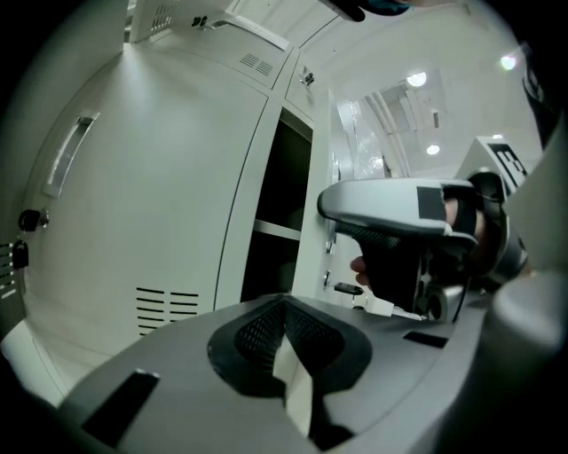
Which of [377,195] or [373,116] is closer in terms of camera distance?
[377,195]

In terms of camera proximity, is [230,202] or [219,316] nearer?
[219,316]

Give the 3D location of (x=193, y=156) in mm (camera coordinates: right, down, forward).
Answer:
(-99, -80, 121)

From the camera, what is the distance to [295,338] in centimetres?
8.7

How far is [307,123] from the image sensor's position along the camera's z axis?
23.5cm

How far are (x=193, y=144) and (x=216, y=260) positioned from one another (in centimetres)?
13.3

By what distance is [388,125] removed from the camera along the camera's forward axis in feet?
9.081

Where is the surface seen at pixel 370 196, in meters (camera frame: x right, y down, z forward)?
(0.050, -0.019, 0.067)

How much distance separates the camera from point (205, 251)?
0.130 metres

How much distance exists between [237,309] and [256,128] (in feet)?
0.730

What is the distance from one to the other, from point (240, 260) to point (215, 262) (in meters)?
0.030

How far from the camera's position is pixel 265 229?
17.6 centimetres

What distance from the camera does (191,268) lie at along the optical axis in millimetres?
121

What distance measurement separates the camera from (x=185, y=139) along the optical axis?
0.373 feet

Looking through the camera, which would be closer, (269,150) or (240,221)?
(240,221)

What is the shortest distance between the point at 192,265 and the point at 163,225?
0.163 ft

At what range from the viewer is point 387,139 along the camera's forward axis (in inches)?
126.36
